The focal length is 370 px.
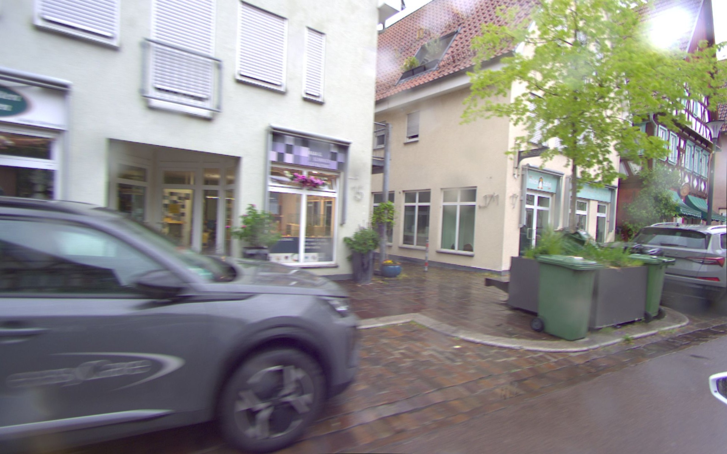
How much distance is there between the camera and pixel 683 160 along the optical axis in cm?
1869

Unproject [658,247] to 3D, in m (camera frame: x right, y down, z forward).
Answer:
(5.70, 0.34, 7.27)

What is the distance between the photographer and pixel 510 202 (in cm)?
1076

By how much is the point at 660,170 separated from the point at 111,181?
61.0ft

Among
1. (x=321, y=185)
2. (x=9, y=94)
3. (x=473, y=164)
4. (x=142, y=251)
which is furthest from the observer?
(x=473, y=164)

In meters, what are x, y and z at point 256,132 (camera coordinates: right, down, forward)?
(-2.10, -1.79, 7.16)

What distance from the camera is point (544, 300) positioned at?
518 centimetres

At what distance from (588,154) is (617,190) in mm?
12300

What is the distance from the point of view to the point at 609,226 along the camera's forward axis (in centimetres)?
1508

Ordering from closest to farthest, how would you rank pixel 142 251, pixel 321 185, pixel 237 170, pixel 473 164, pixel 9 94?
pixel 142 251 → pixel 9 94 → pixel 237 170 → pixel 321 185 → pixel 473 164

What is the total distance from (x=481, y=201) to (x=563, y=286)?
6418 millimetres

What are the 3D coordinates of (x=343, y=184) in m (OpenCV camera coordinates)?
(-0.52, -0.98, 8.38)

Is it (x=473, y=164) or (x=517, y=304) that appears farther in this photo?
(x=473, y=164)

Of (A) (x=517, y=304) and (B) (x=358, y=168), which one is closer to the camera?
(A) (x=517, y=304)

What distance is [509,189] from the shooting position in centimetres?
1071

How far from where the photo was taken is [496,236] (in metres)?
10.8

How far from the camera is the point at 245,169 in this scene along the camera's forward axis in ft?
23.2

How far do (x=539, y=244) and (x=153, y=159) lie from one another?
8.01 m

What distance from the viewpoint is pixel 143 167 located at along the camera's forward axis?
315 inches

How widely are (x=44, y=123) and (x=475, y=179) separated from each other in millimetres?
9930

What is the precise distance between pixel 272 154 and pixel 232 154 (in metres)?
0.76

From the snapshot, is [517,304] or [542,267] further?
[517,304]

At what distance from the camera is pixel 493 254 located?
10801mm
